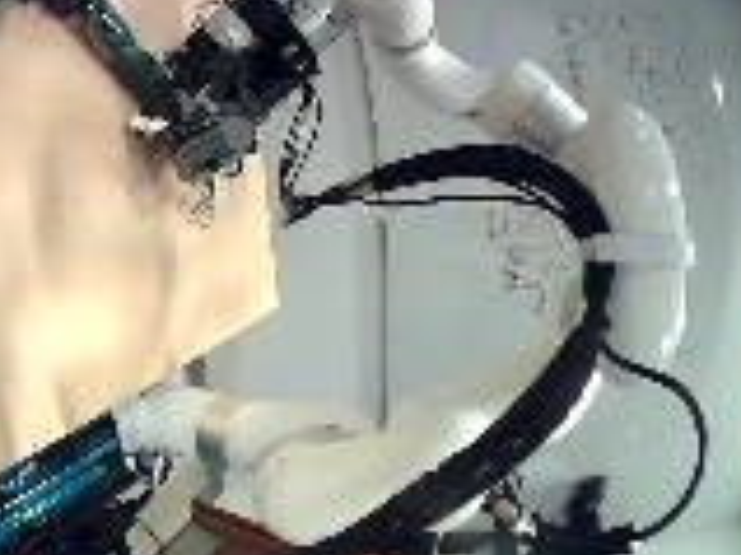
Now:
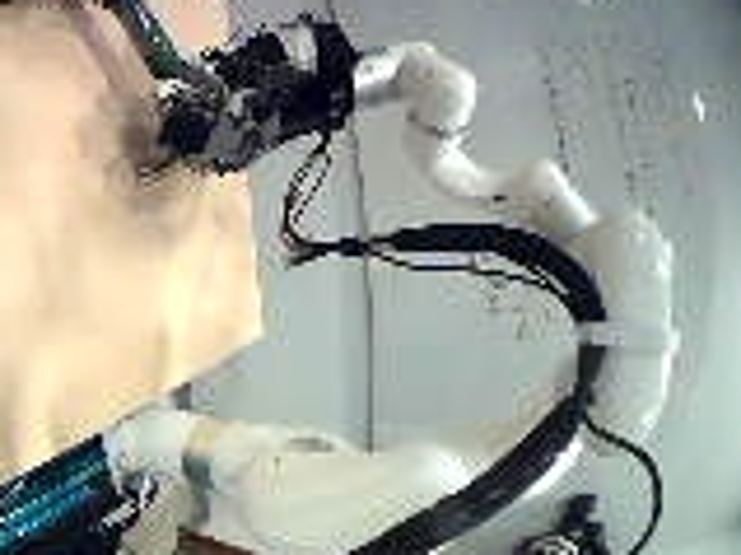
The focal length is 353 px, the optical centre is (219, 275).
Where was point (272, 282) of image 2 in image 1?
[282, 256]
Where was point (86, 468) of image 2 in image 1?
[96, 448]
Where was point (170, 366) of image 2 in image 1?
[177, 344]
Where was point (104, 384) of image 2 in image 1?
[111, 366]
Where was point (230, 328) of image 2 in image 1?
[239, 303]
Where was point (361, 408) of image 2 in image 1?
[374, 385]
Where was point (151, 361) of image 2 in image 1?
[157, 341]
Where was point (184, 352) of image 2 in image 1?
[191, 329]
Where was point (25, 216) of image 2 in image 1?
[21, 203]
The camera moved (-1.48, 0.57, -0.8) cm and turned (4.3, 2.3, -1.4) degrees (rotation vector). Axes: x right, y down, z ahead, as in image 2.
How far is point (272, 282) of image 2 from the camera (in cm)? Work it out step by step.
Match in image 1: (282, 256)
Lens distortion: small
Corrected for the turn = (282, 256) rotated by (-4.3, -2.3, 1.4) degrees = (268, 284)
Parallax in x = 268 - 272 = -4 px, too small to triangulate
Depth: about 124.2 cm
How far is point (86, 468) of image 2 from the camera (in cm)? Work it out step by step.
Match in image 1: (96, 448)
Lens distortion: too large to triangulate
Depth: about 41.2 cm
